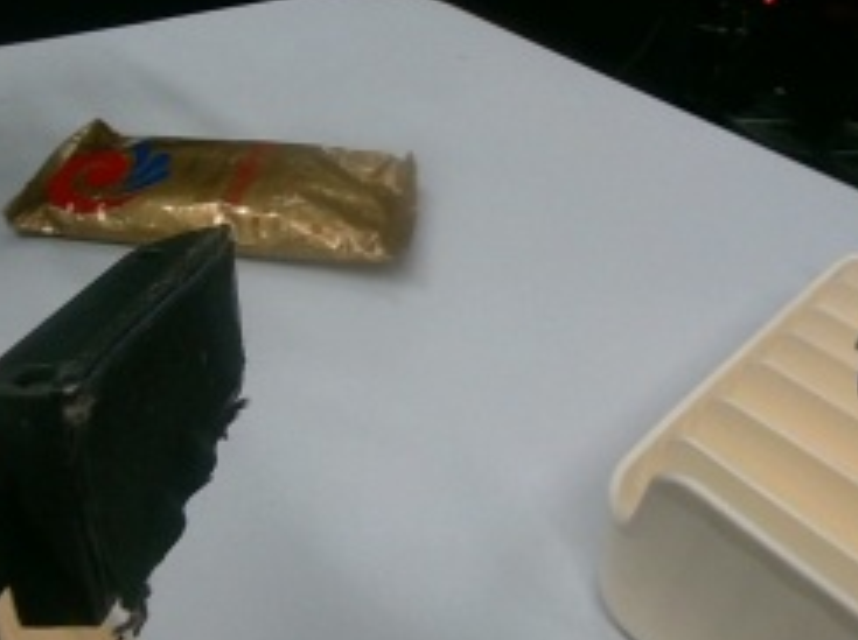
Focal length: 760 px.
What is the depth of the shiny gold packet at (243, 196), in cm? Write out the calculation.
True size ~ 19.5 cm
Edges: (37, 174), (416, 216)
Apparent size = sqrt((416 - 37)**2 + (216 - 174)**2) = 381 px
Depth = focal length * true size / apparent size = 760 * 19.5 / 381 = 38.9 cm
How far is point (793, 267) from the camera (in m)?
0.437
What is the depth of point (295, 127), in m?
0.500
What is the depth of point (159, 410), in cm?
7.5
